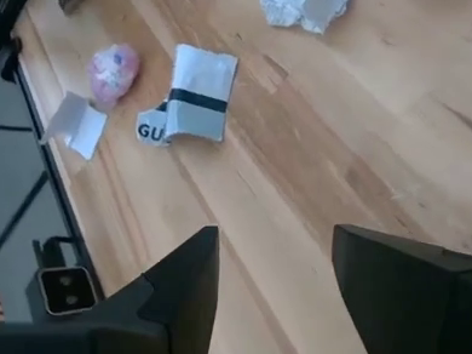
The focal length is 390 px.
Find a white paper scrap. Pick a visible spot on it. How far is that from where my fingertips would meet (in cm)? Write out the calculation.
Where the fingertips would meet: pixel (276, 240), depth ~ 10.9 cm
White paper scrap: pixel (76, 123), depth ~ 39.4 cm
Forward = object depth - fingertip depth = 39.4 - 10.9 = 28.5 cm
Right of the fingertips ~ -17.4 cm
Down from the fingertips ~ -7.0 cm
Straight-line distance = sqrt(forward**2 + right**2 + down**2) = sqrt(28.5**2 + (-17.4)**2 + (-7.0)**2) = 34.1 cm
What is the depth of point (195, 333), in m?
0.07
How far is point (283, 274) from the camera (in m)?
0.24
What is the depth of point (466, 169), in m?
0.19
